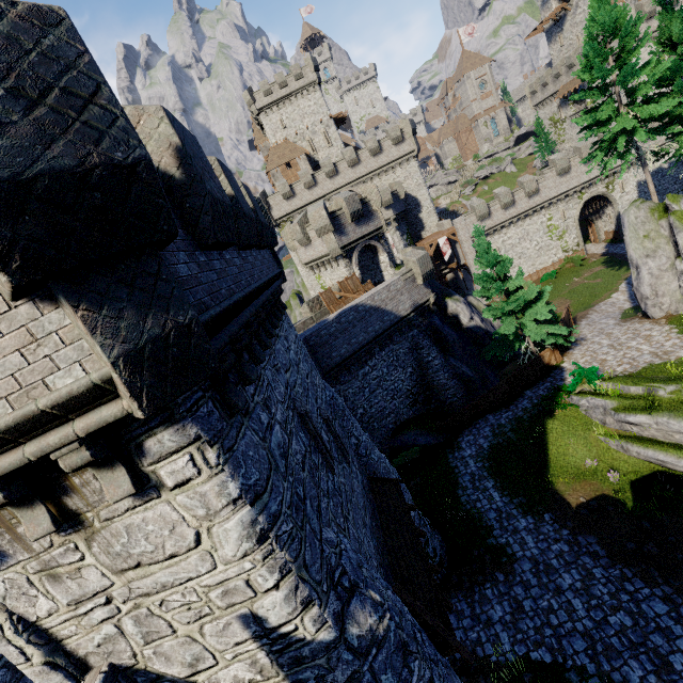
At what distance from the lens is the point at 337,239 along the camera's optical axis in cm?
2556

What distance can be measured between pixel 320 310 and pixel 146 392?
2180 cm

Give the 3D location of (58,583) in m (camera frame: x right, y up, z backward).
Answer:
(-3.43, -2.92, -4.13)

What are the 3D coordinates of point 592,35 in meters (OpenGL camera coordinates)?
(14.22, 17.30, -19.33)

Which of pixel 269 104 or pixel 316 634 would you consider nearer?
pixel 316 634

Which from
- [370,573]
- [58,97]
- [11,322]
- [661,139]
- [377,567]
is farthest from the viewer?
[661,139]

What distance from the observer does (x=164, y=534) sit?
407cm

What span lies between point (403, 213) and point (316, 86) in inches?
1031

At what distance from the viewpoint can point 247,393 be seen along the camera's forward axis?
18.0 ft

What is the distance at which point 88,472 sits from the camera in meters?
3.78

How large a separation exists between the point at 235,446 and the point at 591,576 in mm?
14865

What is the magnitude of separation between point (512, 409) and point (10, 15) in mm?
24078

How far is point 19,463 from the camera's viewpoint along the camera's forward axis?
10.7 ft

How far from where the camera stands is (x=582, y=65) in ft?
67.4

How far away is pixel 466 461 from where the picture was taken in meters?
20.0

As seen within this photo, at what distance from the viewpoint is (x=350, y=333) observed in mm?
21219

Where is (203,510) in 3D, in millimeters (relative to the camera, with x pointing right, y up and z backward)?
(-1630, -1995, -4027)

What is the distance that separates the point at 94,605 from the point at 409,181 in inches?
1872

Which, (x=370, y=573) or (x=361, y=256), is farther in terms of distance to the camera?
(x=361, y=256)

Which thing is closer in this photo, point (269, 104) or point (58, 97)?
point (58, 97)

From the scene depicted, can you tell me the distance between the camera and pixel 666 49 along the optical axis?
21047 mm

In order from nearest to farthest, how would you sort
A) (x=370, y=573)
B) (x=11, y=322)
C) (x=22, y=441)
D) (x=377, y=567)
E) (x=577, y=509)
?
(x=11, y=322), (x=22, y=441), (x=370, y=573), (x=377, y=567), (x=577, y=509)

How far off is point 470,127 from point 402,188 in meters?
50.7
